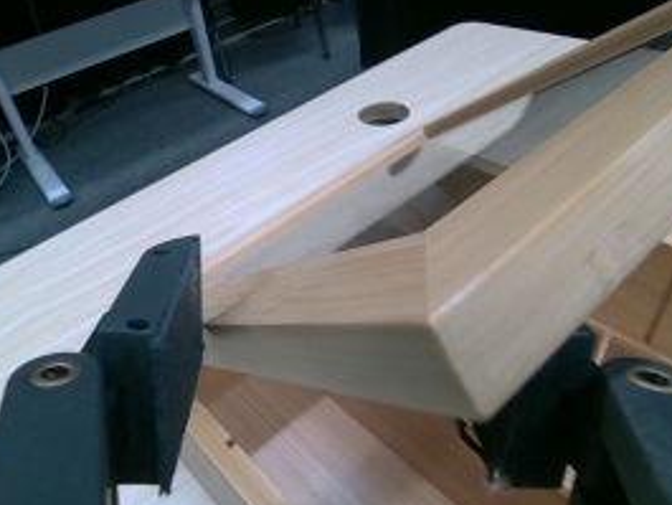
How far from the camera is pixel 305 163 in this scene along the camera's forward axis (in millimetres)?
498

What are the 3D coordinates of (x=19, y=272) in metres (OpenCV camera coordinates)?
(-0.254, 0.016, 0.413)

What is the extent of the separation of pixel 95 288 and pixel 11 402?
14.19 inches

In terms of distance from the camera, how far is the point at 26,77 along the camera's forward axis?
5.750 feet

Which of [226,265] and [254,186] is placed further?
[254,186]

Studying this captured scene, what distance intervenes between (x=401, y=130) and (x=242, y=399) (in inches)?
12.69

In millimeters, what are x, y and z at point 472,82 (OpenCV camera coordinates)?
(140, -177, 593)

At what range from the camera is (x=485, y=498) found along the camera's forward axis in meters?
0.239

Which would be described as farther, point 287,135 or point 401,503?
point 287,135

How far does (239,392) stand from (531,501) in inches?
6.06

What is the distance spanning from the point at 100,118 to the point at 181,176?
187.2 cm

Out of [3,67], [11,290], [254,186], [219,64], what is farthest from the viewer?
[219,64]

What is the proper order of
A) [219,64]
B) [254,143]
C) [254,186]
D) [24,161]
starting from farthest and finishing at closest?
1. [219,64]
2. [24,161]
3. [254,143]
4. [254,186]

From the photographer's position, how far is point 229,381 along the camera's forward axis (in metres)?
0.301

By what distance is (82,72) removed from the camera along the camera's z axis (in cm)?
218.3

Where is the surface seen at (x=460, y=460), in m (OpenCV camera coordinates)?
(0.052, 0.089, 0.242)

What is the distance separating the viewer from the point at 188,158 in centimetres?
180.5

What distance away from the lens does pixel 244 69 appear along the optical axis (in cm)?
235.8

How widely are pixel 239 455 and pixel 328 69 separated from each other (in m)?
2.225

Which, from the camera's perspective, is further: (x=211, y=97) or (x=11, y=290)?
(x=211, y=97)

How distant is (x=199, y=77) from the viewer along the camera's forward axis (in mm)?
2246

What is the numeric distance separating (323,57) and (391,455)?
231.6 centimetres

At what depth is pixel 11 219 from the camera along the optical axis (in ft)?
5.312
